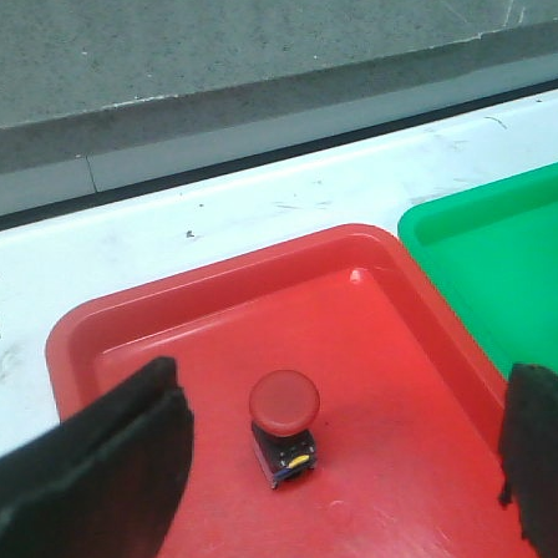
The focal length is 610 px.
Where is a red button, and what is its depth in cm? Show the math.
Position in the image: (283, 400)
Edges: (249, 403), (319, 403)
Size in pixels = 319 - 249 = 70 px
True size: about 3.7 cm
Distance = focal length * true size / size in pixels = 610 * 3.7 / 70 = 32.2 cm
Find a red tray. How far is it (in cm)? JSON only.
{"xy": [396, 510], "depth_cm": 36.7}
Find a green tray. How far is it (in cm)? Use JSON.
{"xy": [523, 253], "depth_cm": 52.4}
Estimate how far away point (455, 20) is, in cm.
59.7
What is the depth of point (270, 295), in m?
0.47
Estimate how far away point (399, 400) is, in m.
0.42
